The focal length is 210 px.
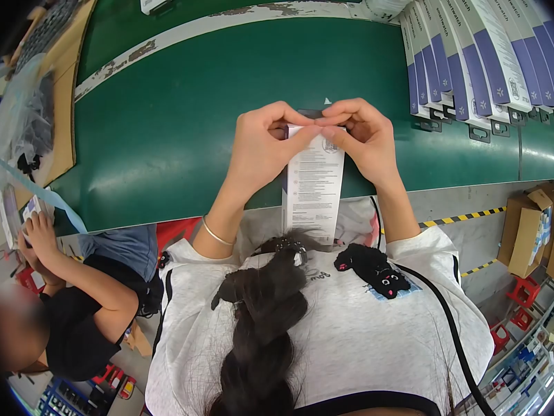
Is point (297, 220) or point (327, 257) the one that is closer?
point (327, 257)

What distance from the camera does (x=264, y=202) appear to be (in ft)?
1.018

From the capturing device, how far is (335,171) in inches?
10.20

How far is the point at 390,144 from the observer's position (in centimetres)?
21.1

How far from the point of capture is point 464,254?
3.628 ft

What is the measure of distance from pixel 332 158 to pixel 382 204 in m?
0.106

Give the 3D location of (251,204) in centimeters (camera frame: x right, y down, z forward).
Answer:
(-3.8, -0.5, 31.6)

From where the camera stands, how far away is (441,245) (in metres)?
0.284

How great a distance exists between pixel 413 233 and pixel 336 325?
21.4cm

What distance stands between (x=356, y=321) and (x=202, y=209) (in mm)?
255

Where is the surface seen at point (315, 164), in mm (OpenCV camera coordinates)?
(47, -53, 254)

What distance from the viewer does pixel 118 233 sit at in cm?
52.5

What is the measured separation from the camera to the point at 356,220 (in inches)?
15.59

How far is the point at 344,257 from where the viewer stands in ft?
0.759

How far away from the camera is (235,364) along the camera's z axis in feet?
0.404

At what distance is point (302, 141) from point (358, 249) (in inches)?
5.61

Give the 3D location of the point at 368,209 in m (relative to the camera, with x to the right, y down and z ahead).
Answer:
(0.201, 0.003, 0.437)

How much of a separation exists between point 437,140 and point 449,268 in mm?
213

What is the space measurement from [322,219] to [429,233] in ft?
0.635
